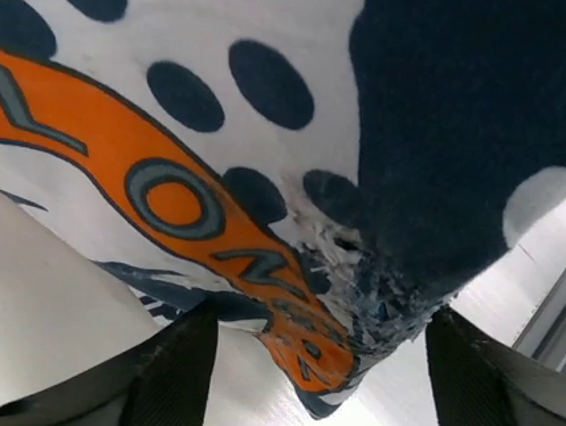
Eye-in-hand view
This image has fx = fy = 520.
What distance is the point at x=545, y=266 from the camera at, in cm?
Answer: 29.2 centimeters from the camera.
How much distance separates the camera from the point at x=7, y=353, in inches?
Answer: Looks like 7.9 inches.
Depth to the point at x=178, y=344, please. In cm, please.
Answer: Around 11.4 centimeters.
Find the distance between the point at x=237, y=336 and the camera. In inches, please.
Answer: Close to 9.0 inches.
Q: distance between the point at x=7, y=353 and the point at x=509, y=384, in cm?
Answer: Best guess: 18.7 centimeters.
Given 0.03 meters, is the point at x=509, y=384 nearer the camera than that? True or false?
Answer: false
